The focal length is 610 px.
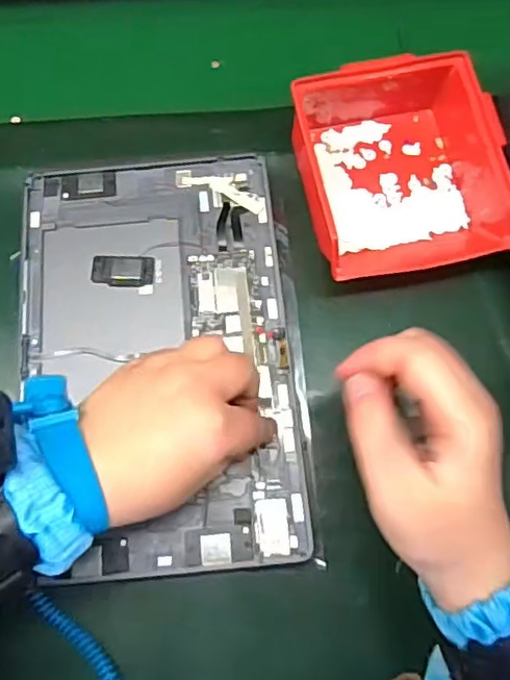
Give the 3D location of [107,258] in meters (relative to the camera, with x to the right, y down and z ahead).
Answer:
(-0.097, -0.054, 0.396)

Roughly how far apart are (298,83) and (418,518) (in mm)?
265

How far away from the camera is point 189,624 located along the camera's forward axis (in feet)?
1.246

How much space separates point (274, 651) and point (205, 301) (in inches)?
8.16

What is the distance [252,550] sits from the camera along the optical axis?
0.361 m

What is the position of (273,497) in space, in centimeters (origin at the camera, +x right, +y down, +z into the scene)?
(1.0, 8.8, 36.9)

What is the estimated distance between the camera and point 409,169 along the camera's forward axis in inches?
17.17

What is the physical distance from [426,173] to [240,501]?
25.9cm

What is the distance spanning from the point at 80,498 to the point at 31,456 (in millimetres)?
29

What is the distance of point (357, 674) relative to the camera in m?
0.383

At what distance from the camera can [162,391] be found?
30.5 cm

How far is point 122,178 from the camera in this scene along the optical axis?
0.411 meters

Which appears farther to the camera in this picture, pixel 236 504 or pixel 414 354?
pixel 236 504

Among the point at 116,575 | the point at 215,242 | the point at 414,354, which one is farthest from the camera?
the point at 215,242

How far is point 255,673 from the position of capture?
383mm

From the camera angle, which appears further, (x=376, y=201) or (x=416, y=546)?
(x=376, y=201)

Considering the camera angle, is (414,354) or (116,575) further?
(116,575)

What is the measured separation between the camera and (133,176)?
1.352 feet

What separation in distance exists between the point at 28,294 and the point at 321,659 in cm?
28.0

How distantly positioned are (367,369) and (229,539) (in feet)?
0.468

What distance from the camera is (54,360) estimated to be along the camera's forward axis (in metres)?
0.381

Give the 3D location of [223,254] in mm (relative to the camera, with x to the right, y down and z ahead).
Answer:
(-21, -57, 399)

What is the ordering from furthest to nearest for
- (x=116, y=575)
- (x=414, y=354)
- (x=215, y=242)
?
(x=215, y=242) > (x=116, y=575) > (x=414, y=354)
